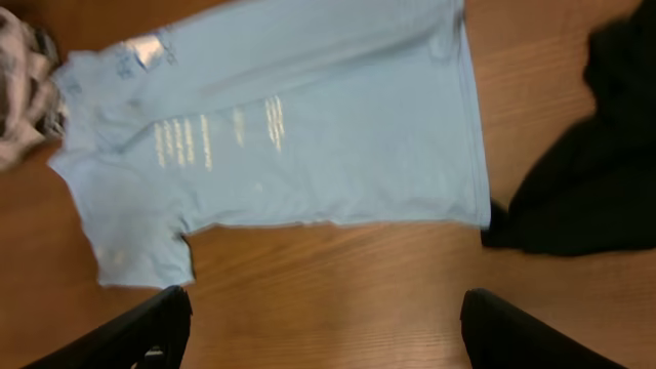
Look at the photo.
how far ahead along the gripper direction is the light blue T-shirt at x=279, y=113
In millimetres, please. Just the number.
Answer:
390
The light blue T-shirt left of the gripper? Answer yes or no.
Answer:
yes
